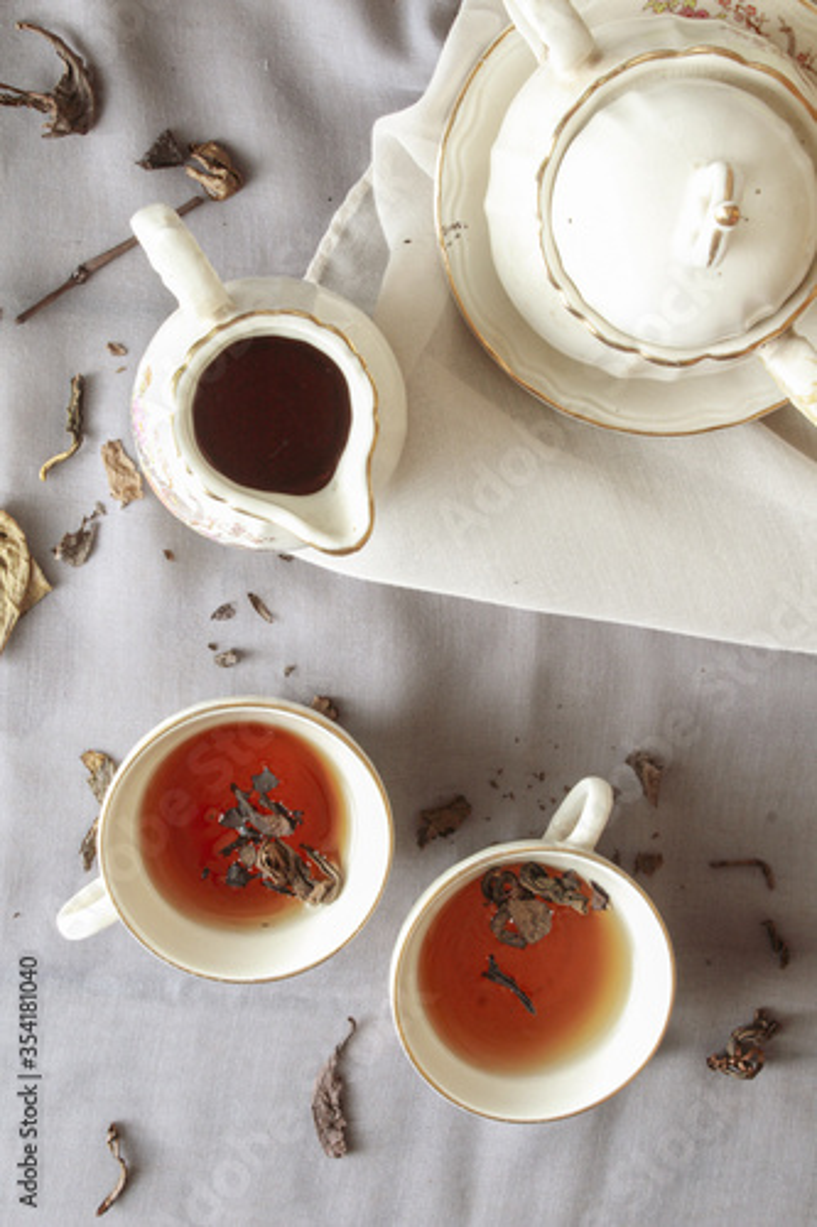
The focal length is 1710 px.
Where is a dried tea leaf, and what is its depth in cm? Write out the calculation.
Pixel: (332, 1103)
Edge pixels: (327, 1154), (349, 1019)
Apparent size = √((349 − 327)² + (1154 − 1019)²) = 137 px
Physical size ≈ 4.7 cm
Distance = focal length × physical size / apparent size = 1710 × 4.7 / 137 = 58.7 cm
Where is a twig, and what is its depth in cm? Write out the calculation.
Pixel: (96, 266)
Edge pixels: (15, 320), (207, 197)
Apparent size = √((207 − 15)² + (320 − 197)²) = 228 px
Physical size ≈ 7.4 cm
Distance = focal length × physical size / apparent size = 1710 × 7.4 / 228 = 55.5 cm
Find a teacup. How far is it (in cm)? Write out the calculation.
Pixel: (621, 1007)
Edge pixels: (482, 1115), (609, 786)
Apparent size = √((609 − 482)² + (1115 − 786)²) = 353 px
Physical size ≈ 11.4 cm
Distance = focal length × physical size / apparent size = 1710 × 11.4 / 353 = 55.2 cm
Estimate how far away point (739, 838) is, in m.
0.58
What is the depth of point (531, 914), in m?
0.56
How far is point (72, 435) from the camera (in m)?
0.56
